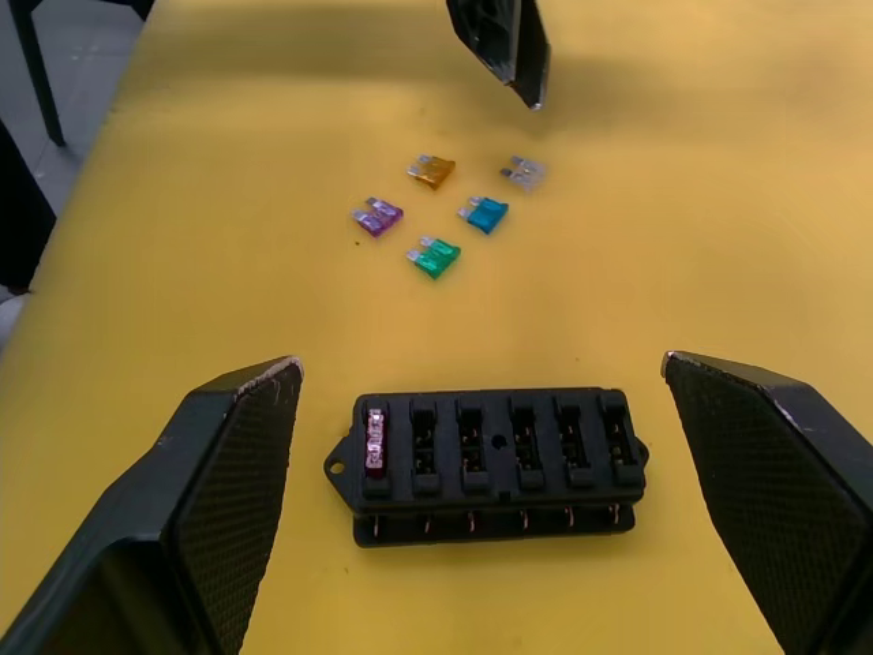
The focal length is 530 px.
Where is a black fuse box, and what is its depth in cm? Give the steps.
Location: (532, 463)
Opposite edges: (482, 391), (490, 538)
Span in pixels = √((490 − 482)² + (538 − 391)²) = 147 px
Physical span ≈ 4.6 cm
Distance from the camera = focal length × physical span ÷ span in pixels = 530 × 4.6 ÷ 147 = 16.6 cm
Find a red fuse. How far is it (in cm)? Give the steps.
Location: (377, 435)
Opposite edges: (374, 476), (377, 410)
Span in pixels = √((377 − 374)² + (476 − 410)²) = 66 px
Physical span ≈ 2.1 cm
Distance from the camera = focal length × physical span ÷ span in pixels = 530 × 2.1 ÷ 66 = 16.9 cm
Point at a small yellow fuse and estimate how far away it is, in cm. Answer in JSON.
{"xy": [428, 169], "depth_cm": 25.9}
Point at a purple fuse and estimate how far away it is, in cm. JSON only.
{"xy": [383, 214], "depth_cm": 24.1}
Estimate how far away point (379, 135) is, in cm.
27.1
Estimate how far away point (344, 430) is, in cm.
19.1
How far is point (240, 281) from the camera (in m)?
0.22
